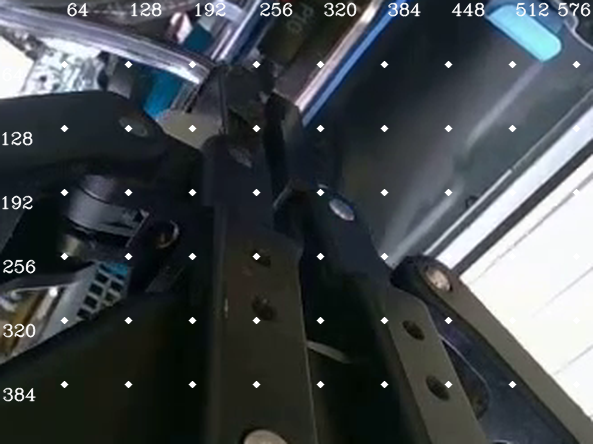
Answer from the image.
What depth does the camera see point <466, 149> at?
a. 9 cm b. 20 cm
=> b.
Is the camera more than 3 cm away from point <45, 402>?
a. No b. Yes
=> b.
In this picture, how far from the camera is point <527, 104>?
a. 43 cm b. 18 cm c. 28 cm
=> b.
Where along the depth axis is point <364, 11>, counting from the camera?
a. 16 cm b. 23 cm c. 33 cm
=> a.
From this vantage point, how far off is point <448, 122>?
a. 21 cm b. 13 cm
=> a.
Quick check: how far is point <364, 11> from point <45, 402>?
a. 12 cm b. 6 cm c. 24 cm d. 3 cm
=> a.
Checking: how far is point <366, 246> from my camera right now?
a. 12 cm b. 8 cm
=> a.
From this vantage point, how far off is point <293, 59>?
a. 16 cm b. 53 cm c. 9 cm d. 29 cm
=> a.
